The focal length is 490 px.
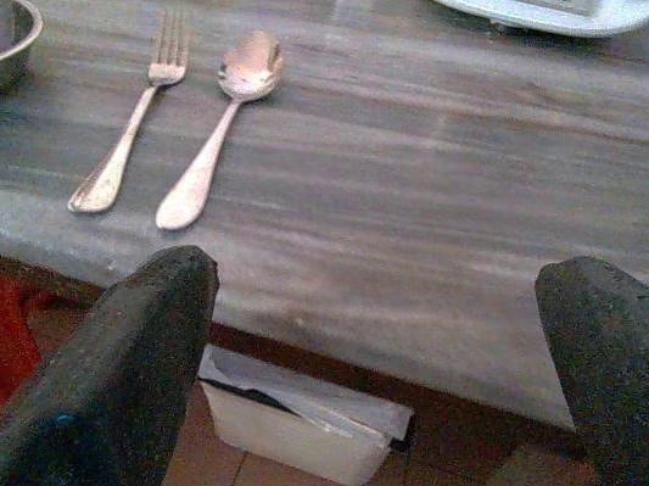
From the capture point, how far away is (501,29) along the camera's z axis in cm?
48.5

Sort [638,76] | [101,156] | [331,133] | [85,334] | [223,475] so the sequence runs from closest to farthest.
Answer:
[85,334]
[101,156]
[331,133]
[638,76]
[223,475]

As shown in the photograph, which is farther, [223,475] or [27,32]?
[223,475]

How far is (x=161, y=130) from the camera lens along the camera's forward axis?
28.6 cm

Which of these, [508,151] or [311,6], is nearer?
[508,151]

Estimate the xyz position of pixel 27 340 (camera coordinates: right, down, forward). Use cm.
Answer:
(-39.7, 13.0, 64.7)

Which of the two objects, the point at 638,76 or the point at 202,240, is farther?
the point at 638,76

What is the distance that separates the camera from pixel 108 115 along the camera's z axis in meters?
0.29

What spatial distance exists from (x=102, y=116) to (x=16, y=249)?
0.346ft

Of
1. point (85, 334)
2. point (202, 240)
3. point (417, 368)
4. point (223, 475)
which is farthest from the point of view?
point (223, 475)

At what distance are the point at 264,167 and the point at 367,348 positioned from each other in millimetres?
124

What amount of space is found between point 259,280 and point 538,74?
0.34m

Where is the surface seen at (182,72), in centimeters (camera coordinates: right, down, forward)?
(-9.7, -11.7, 33.2)

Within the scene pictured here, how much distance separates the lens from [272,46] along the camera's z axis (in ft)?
1.11

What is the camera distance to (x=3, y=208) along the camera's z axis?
0.752ft

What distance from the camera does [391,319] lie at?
0.20m

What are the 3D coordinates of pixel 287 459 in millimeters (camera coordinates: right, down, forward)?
(-65, 384, 864)

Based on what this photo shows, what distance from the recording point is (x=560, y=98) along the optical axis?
0.39 metres

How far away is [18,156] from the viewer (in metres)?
0.26

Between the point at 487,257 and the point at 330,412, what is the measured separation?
1.646 feet

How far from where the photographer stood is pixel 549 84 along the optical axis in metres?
0.41

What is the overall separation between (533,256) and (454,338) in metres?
0.07
